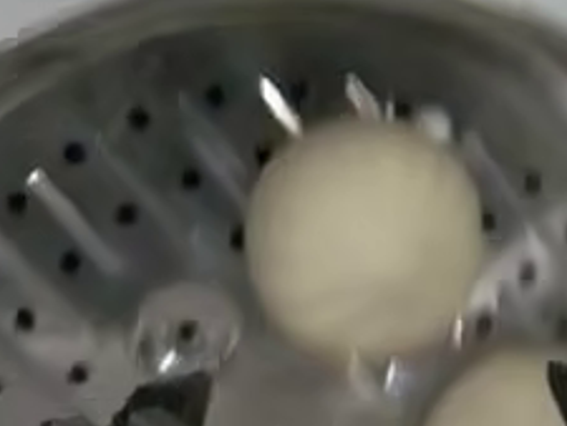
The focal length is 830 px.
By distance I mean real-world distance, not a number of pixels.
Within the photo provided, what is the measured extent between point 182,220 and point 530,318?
0.128 meters

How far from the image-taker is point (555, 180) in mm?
287

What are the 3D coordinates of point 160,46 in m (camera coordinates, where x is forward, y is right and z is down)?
(0.261, -0.038, -0.052)

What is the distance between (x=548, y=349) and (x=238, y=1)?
0.570ft

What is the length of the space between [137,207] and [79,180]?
2.0 cm

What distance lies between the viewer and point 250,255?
25.6cm

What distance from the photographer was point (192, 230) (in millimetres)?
271

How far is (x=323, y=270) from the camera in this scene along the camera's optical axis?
0.239m

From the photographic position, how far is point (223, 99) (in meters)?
0.267

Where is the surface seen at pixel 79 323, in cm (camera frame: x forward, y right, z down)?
(27.1, -6.4, 3.5)

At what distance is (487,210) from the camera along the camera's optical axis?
11.25 inches

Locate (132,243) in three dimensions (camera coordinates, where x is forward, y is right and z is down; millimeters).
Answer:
(269, -47, 9)

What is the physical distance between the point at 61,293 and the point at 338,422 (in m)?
0.103

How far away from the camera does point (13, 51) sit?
188mm

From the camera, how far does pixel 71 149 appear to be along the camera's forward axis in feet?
0.857

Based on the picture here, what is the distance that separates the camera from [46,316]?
269mm

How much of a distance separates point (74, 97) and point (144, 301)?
0.068 meters

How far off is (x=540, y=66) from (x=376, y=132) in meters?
0.054
